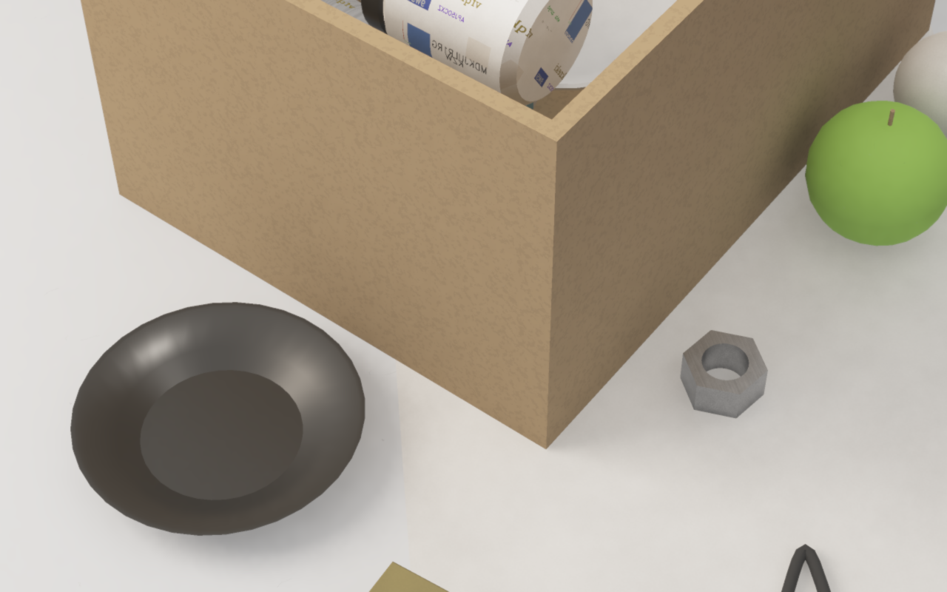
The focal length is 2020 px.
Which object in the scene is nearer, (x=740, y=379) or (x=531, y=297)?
(x=531, y=297)

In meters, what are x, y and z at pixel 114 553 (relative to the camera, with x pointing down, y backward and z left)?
(0.126, -0.989, 0.176)

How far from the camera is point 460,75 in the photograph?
35.01 inches

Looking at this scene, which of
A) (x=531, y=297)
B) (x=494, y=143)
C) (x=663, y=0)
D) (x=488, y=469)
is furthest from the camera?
(x=663, y=0)

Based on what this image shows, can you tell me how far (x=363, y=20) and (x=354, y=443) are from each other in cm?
23.3

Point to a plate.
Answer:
(217, 418)

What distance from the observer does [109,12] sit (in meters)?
1.029

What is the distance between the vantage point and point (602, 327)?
39.85 inches

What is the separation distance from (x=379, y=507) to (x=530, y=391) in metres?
0.095

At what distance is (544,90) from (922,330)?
0.244m

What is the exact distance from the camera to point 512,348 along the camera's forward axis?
988 millimetres

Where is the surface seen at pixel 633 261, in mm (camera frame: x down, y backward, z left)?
(-17, -1005, -80)

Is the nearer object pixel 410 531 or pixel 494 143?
pixel 494 143

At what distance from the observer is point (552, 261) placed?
920 millimetres

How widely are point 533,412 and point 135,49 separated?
0.276 m

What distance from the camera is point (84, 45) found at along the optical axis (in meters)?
1.232

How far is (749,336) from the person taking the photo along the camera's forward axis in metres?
1.076

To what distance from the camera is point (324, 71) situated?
939 millimetres
